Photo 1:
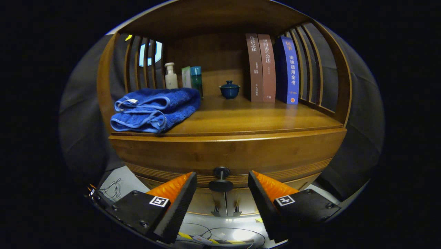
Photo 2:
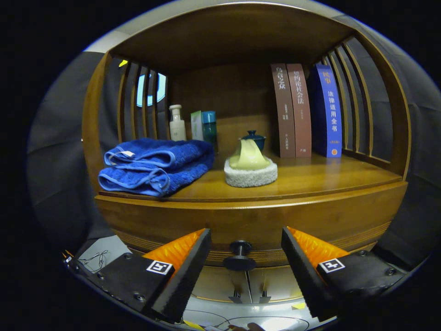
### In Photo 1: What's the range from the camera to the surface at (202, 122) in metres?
0.187 m

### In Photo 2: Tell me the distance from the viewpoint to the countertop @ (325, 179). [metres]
0.162 m

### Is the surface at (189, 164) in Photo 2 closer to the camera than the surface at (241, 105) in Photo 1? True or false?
true

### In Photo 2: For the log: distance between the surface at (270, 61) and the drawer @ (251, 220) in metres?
0.551 m

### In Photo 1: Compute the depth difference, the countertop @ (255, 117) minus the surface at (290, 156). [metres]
0.056 m

